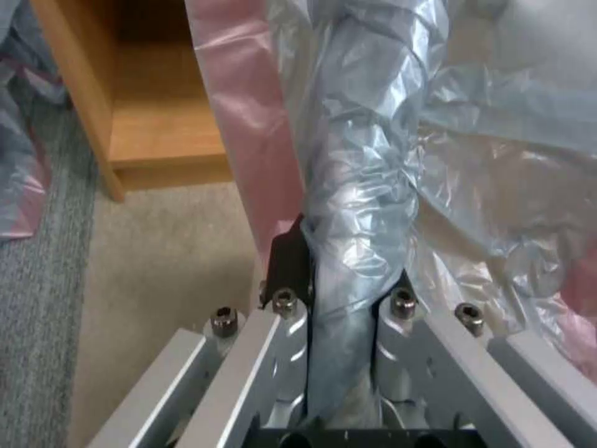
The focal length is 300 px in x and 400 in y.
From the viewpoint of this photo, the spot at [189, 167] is 47 centimetres away.
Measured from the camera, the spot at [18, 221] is 42 centimetres away.
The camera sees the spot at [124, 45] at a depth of 50 centimetres.
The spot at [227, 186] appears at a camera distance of 51 centimetres.
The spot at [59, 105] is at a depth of 51 centimetres.
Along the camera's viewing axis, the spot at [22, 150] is 44 centimetres out.
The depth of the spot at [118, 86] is 47 centimetres.
